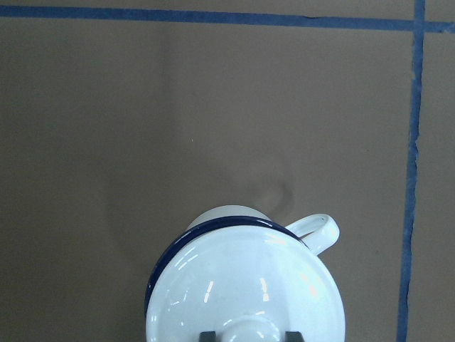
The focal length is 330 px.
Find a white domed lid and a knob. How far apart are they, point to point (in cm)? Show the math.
White domed lid: pixel (249, 284), depth ≈ 14.9 cm
Knob: pixel (249, 328), depth ≈ 14.1 cm
Offset in the image plane ≈ 1.6 cm
Depth offset = 14.9 − 14.1 = 0.8 cm
Total distance = √(offset in the image plane² + depth offset²) = √(1.6² + 0.8²) = 1.8 cm
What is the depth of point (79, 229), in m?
0.294
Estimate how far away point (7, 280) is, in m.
0.295
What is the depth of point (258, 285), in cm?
15.0
